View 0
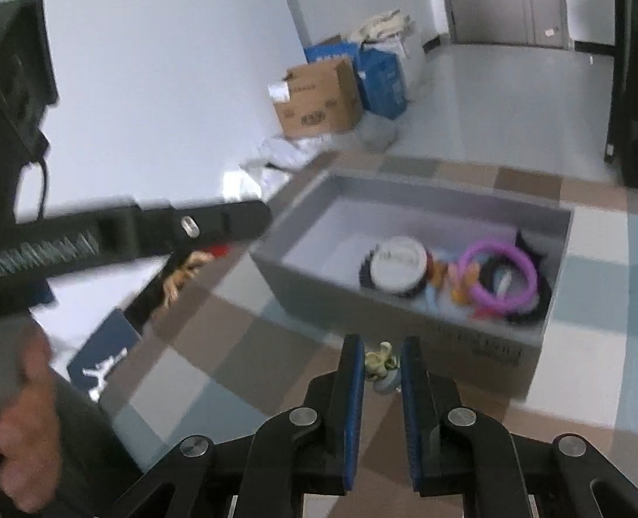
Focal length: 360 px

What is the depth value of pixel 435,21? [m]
Maybe 1.998 m.

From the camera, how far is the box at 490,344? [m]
The depth is 0.141 m.

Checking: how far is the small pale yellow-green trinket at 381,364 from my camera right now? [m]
Approximately 0.115 m.

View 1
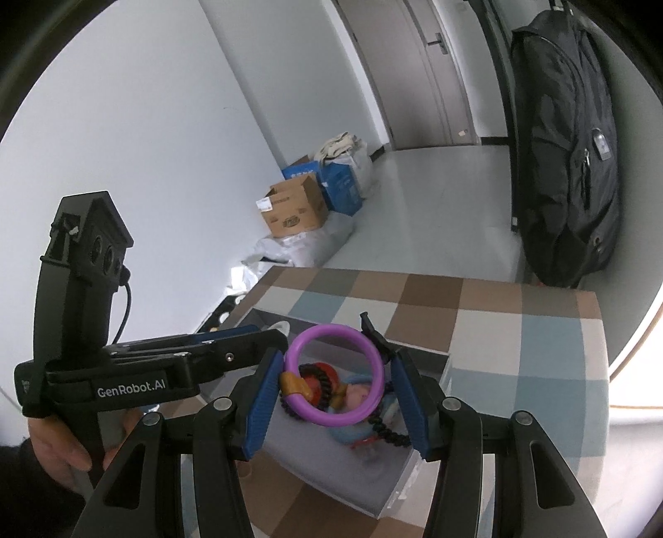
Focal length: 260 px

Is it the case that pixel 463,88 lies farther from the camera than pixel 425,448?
yes

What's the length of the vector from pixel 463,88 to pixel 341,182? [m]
It's about 1.490 m.

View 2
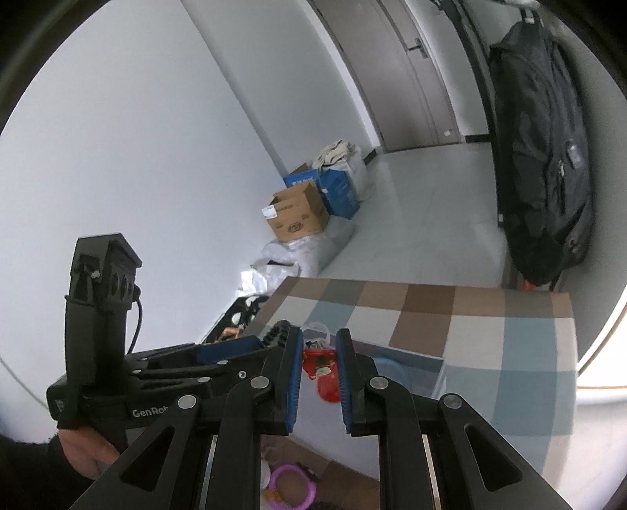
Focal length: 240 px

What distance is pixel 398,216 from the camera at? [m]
About 1.244 m.

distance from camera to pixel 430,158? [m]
I'd estimate 1.712 m.

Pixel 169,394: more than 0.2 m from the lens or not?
no

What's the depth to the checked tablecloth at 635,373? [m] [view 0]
Maybe 0.136 m.

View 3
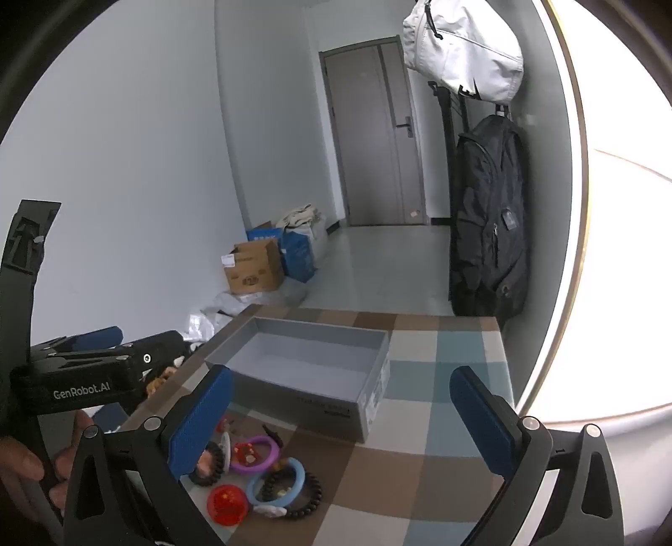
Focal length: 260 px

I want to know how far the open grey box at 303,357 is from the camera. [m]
0.320 m, roughly.

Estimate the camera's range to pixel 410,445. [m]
About 0.197 m.

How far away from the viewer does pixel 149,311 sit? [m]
It's 0.880 m away.

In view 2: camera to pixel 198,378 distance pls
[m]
Somewhere near 0.112 m.

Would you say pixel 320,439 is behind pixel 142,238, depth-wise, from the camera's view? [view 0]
no

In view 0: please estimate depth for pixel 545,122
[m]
About 1.070 m from the camera.

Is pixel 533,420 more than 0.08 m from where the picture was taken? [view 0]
yes

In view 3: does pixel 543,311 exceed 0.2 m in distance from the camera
yes

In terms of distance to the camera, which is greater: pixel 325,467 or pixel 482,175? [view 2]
Probably pixel 482,175.

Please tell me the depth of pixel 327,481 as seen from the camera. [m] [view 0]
I'd estimate 0.066 m.

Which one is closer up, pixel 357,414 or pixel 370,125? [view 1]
That's pixel 357,414.

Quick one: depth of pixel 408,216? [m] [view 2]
That's 1.202 m.

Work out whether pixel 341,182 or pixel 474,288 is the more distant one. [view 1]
That's pixel 341,182.

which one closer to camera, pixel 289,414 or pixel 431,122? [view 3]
The closer one is pixel 289,414.

